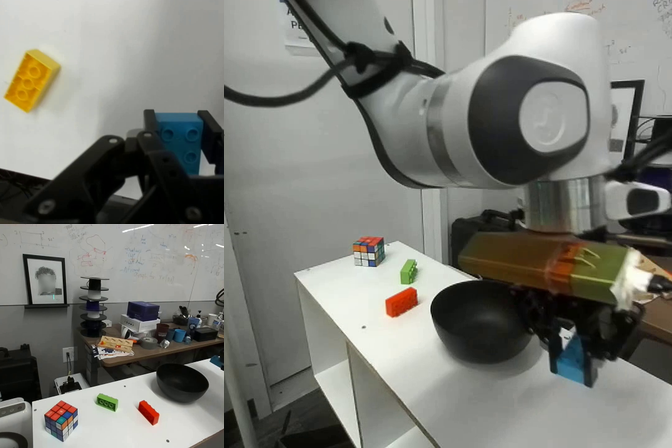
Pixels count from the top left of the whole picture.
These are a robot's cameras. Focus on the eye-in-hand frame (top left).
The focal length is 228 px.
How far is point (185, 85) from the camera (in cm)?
24.1
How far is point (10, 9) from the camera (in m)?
0.235
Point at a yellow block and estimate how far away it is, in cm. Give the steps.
Location: (28, 82)
Edges: (15, 105), (46, 55)
Size in the image = sqrt((46 - 15)^2 + (105 - 55)^2) = 59 px
Actual size: about 6.6 cm
Distance from the camera = focal length * actual size / size in the image = 228 * 6.6 / 59 = 25.5 cm
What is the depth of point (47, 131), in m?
0.290
